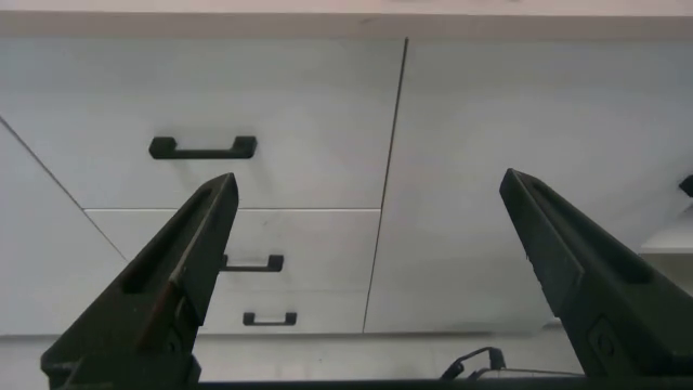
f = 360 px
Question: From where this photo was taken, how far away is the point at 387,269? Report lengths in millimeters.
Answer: 545

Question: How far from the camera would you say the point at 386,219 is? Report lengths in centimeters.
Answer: 44.4

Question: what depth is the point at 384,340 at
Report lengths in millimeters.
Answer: 852

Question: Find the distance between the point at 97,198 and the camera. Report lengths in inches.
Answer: 16.0

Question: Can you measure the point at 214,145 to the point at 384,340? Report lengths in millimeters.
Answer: 682

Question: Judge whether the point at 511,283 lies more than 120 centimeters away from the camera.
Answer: no

